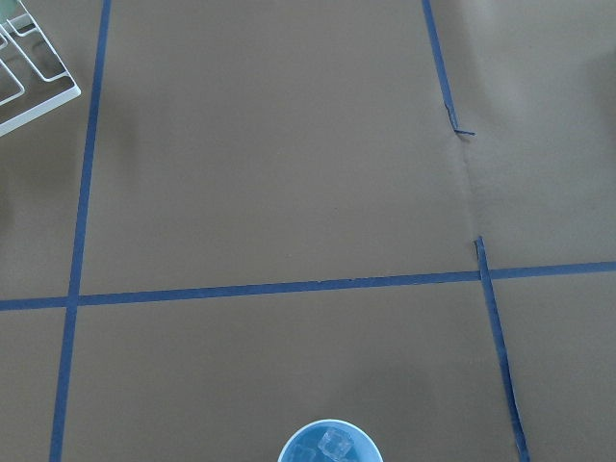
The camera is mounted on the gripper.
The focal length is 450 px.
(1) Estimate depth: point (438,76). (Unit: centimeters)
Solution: 53
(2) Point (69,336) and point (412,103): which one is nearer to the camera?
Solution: point (69,336)
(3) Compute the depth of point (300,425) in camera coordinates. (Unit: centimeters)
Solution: 39
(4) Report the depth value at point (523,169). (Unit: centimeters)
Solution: 49
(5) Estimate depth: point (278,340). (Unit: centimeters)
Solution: 42
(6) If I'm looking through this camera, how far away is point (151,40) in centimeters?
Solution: 53
